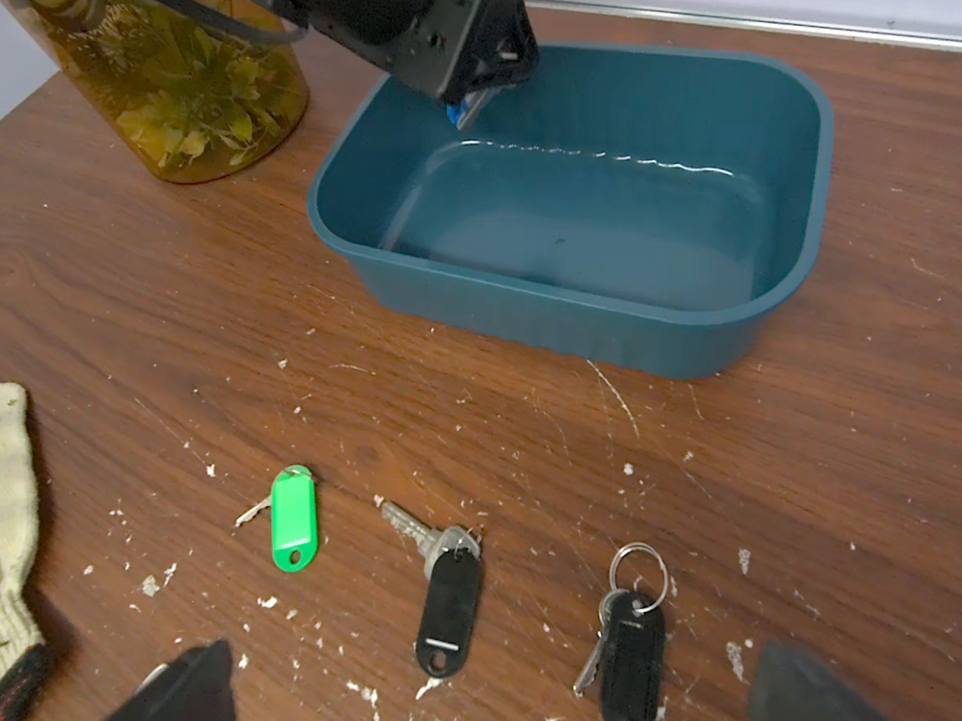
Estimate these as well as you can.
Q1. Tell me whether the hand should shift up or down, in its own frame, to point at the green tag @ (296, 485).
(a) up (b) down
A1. b

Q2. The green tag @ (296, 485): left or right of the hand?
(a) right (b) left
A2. b

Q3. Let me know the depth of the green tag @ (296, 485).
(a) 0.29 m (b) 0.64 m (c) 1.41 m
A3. a

